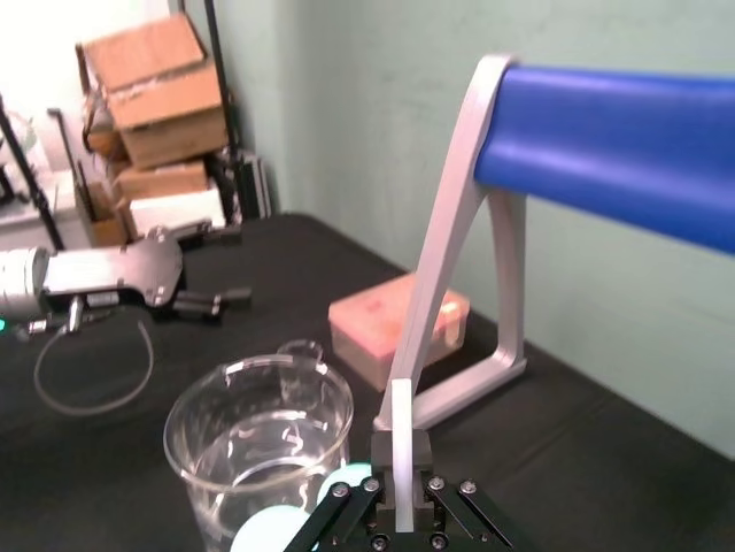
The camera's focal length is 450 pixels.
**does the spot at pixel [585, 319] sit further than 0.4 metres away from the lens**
yep

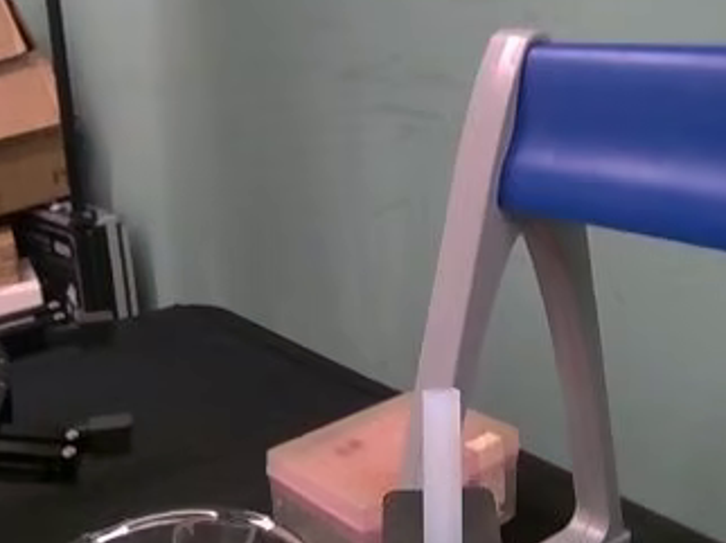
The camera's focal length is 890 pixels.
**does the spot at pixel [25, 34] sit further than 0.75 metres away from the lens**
yep

